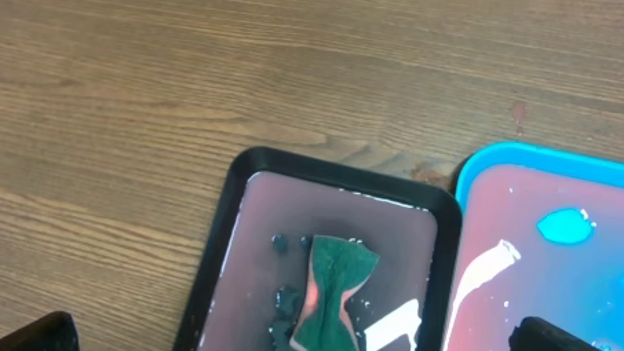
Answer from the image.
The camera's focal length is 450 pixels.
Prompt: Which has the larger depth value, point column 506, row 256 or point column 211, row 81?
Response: point column 211, row 81

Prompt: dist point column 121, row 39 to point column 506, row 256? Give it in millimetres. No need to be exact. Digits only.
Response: 418

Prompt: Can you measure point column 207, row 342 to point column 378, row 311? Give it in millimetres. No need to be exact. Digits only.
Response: 140

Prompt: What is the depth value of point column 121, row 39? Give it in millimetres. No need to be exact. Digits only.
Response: 451

